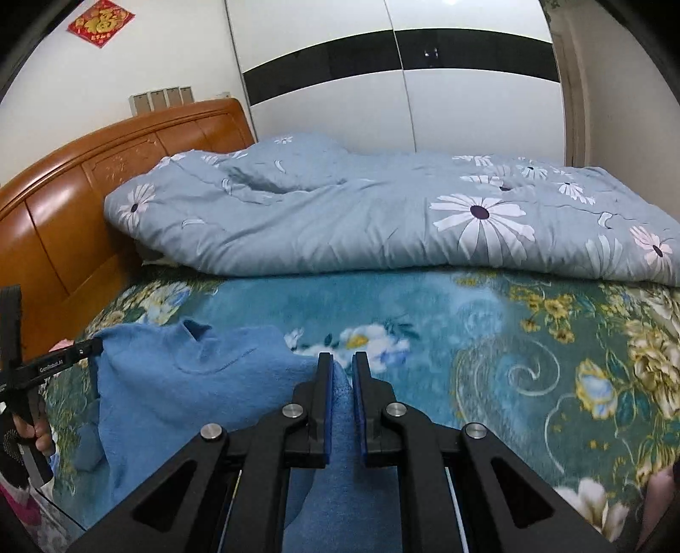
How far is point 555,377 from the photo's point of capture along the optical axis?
0.722ft

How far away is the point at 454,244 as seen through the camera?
1.300ft

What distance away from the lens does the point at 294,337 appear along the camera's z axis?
1.279 ft

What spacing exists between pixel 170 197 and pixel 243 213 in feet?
0.793

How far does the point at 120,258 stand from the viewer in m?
0.685

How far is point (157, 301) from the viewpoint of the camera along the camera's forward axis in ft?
1.892

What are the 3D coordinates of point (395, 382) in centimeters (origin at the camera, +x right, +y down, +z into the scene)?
(6.6, 10.5, 28.8)

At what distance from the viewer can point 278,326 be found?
1.369 ft

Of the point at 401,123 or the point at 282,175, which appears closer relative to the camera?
the point at 282,175

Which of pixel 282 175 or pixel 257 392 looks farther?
pixel 282 175

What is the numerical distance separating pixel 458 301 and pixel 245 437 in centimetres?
36.4

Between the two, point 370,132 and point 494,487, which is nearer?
point 494,487

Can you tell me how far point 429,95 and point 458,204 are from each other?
1.216 metres

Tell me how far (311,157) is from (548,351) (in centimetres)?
109.4

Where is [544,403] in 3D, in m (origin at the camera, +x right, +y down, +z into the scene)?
(0.230, 0.123, 0.203)

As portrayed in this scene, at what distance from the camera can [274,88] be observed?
4.317 ft

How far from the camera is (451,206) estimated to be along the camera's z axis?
17.85 inches
